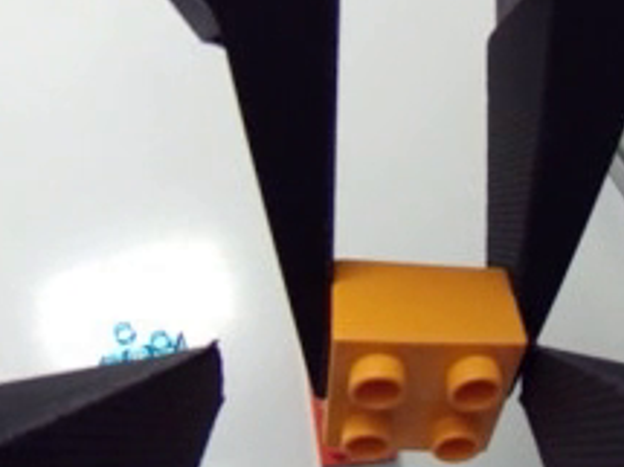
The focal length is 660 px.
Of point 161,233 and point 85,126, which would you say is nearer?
point 161,233

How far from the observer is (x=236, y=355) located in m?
0.287

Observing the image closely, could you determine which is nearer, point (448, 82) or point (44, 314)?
point (44, 314)

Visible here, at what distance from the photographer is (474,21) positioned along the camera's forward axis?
42.4 cm

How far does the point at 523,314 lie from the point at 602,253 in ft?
0.806

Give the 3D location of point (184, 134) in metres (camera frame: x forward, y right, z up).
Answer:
(0.353, -0.070, 0.053)

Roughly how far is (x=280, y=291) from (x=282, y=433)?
6.8 centimetres

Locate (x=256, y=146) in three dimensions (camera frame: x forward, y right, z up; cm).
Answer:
(10.3, -0.9, 1.4)

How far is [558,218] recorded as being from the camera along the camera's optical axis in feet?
0.341

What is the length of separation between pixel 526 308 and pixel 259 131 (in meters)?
0.054

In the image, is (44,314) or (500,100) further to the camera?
(44,314)

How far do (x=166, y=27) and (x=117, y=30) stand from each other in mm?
33

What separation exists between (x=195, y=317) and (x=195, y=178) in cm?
7.9

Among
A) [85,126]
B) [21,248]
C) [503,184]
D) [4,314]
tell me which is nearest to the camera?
[503,184]

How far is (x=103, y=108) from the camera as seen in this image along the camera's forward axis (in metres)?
0.361

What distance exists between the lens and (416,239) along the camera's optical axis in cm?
32.5

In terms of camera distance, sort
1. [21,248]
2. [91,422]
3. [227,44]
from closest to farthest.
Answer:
1. [91,422]
2. [227,44]
3. [21,248]

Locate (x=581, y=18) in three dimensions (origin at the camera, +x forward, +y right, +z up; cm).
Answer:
(9.5, 4.3, 3.4)

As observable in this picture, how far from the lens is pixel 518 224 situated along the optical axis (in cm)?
11.0

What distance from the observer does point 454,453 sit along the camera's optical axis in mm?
112

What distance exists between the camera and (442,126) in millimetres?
368

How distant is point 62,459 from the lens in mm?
69
